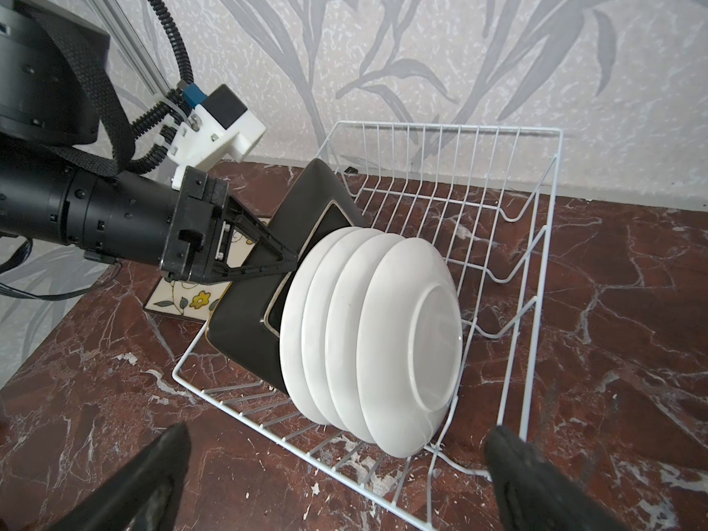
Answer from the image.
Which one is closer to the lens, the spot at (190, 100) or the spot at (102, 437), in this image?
the spot at (190, 100)
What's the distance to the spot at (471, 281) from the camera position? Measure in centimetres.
approx. 44.3 centimeters
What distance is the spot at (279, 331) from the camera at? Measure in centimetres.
approx. 26.2 centimeters
